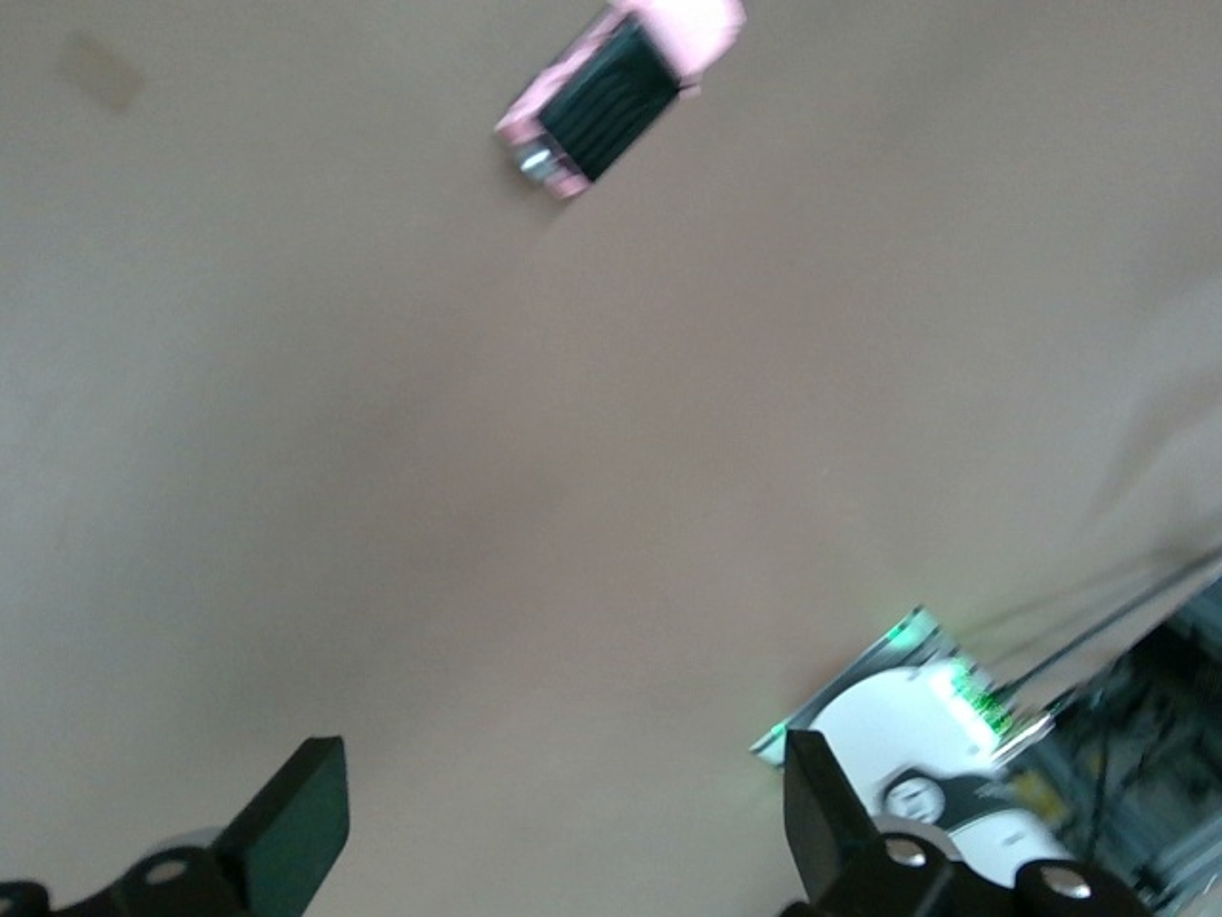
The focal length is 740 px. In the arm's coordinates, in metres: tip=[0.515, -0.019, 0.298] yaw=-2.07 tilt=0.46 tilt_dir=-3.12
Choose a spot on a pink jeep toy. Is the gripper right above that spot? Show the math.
Pink jeep toy: at (615, 92)
Spot straight below the gripper: (466, 338)
Offset right in the image ≈ 0.089 m
Offset up in the image ≈ 0.125 m
Image right, in the arm's axes = (cos(yaw), sin(yaw)) = (cos(-2.07), sin(-2.07)) = (-0.479, -0.878)
Image up, in the arm's axes = (-sin(yaw), cos(yaw)) = (0.878, -0.479)
Move = offset right · image right + offset up · image up = 0.089 · (-0.479, -0.878) + 0.125 · (0.878, -0.479) = (0.067, -0.138) m
New position = tip + move = (0.515, -0.019) + (0.067, -0.138) = (0.582, -0.157) m
Distance to move = √(0.067² + (-0.138)²) = 0.153 m
Lined up (within 0.02 m)? 0.153 ≥ 0.02, so no
